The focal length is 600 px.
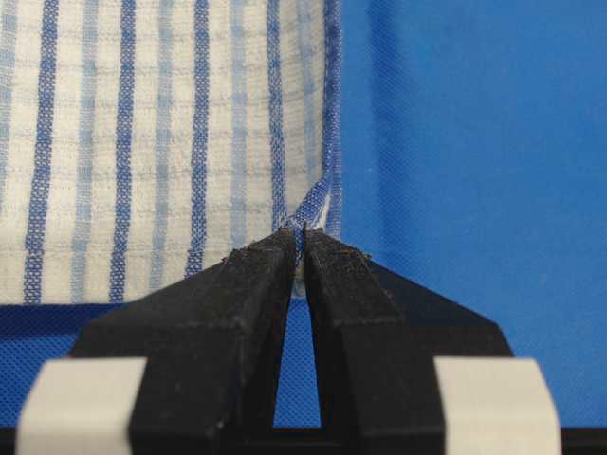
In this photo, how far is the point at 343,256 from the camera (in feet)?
0.435

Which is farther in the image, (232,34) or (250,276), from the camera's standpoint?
(232,34)

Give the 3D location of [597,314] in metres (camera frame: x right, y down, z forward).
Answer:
(0.125, 0.038, 0.243)

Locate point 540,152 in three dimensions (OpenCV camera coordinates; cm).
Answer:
(10.6, -2.9, 25.4)

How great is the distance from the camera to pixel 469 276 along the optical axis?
0.776ft

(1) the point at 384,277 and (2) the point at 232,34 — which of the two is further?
(2) the point at 232,34

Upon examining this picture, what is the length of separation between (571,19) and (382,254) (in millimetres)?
145

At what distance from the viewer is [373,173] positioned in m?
0.237

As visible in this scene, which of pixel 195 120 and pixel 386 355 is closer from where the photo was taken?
pixel 386 355

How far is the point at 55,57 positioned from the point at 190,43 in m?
0.049

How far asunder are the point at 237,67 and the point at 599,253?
0.548 ft

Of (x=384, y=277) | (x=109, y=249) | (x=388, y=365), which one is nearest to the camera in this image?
(x=388, y=365)

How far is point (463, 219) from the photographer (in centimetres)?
24.1

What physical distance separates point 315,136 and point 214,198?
0.042 m

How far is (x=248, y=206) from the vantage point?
214 mm

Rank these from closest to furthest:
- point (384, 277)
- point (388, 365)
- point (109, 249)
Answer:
point (388, 365) < point (384, 277) < point (109, 249)

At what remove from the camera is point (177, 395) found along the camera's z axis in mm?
73

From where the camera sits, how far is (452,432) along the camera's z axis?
0.222 ft

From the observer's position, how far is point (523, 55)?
26.1 cm

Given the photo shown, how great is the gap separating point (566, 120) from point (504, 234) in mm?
61

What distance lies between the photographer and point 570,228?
25.0 cm

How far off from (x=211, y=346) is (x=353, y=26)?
0.623 feet

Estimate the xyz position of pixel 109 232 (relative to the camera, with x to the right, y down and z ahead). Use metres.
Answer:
(-0.062, 0.004, 0.207)
